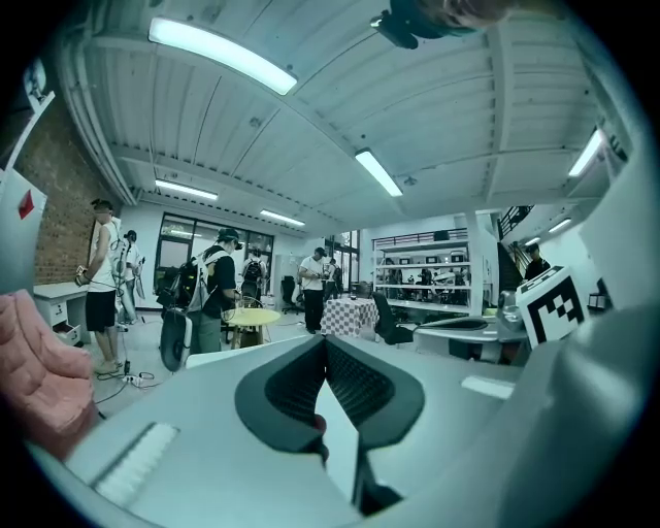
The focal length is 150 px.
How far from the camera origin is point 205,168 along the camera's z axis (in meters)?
2.110

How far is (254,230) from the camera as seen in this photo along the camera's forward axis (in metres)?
4.706

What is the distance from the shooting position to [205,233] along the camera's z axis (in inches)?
150.27

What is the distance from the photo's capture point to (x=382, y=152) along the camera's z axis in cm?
189.6

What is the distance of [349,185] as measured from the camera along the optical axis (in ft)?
9.310

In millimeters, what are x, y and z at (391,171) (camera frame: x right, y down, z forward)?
(1084, -1526, 2301)

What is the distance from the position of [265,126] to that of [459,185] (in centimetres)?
340.7

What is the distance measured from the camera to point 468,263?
2.322 metres

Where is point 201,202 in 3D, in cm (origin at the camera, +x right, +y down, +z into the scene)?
(-336.2, -159.7, 336.4)

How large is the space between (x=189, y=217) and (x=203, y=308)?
4.158 meters

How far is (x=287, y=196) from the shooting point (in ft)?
10.975

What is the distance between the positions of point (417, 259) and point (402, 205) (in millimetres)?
1347

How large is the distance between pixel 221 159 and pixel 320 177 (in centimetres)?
174.6

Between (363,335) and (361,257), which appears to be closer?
(363,335)

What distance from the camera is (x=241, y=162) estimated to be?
2136 mm

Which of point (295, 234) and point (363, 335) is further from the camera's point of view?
point (295, 234)

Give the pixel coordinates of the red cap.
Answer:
(321, 421)

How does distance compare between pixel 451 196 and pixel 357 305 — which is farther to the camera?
pixel 451 196
